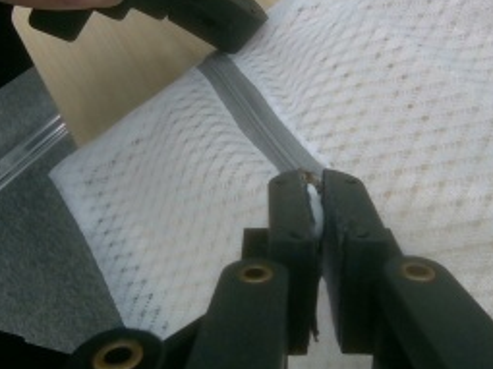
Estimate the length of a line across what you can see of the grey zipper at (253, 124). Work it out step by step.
Actual span ≈ 1.6 cm
Endpoints: (243, 133), (271, 109)
Span in the image = √((271 − 243)² + (133 − 109)²) = 37 px
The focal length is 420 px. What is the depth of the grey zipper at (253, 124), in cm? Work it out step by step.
Depth = focal length × actual span / span in the image = 420 × 1.6 / 37 = 18.2 cm
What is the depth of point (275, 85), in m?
0.19
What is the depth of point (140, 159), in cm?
18.7
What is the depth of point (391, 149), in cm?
15.8
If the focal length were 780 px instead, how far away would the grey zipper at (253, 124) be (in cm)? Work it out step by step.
Depth = focal length × actual span / span in the image = 780 × 1.6 / 37 = 33.7 cm
